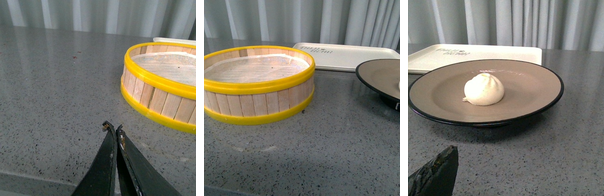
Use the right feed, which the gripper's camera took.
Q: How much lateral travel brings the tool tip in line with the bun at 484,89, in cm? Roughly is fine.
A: left: 5 centimeters
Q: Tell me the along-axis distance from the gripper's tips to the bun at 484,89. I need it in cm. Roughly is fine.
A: 17 centimeters
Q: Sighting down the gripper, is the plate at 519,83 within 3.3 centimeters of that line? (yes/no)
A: no
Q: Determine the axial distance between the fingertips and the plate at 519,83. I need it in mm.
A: 232 millimeters
